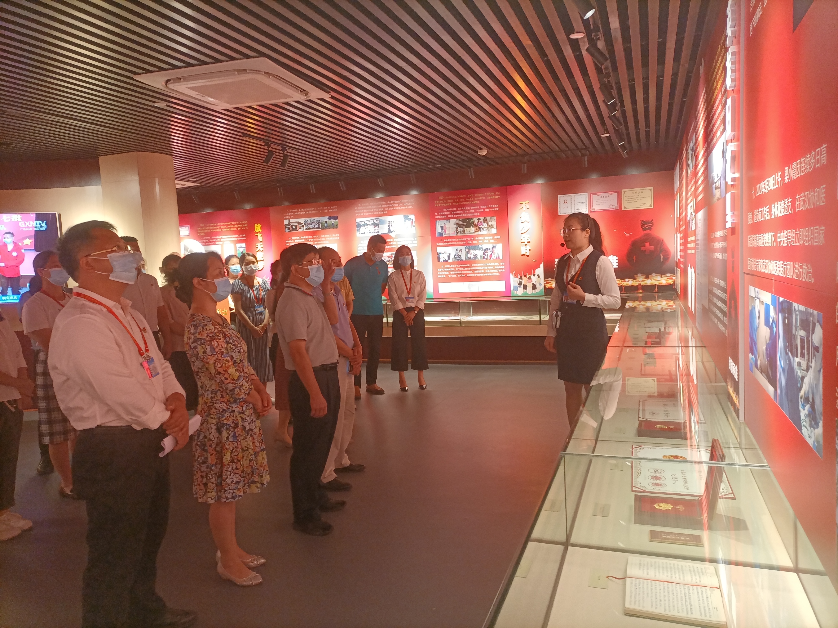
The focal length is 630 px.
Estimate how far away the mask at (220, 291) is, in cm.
293.0
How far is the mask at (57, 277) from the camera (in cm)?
405.0
